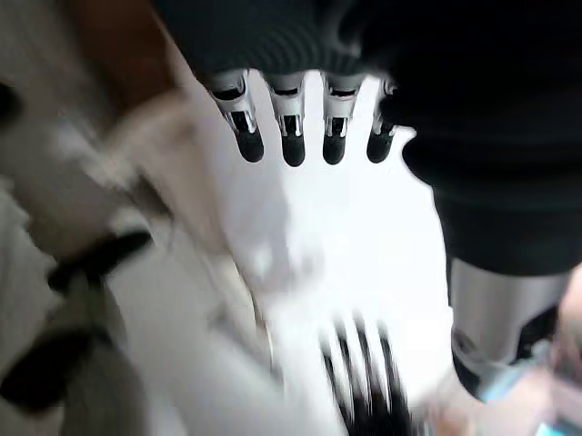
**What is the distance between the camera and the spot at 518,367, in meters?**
0.102 meters

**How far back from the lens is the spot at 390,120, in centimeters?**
6.8 centimeters

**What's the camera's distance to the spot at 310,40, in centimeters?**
6.7 centimeters

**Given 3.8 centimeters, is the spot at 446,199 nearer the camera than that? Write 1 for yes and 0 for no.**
0

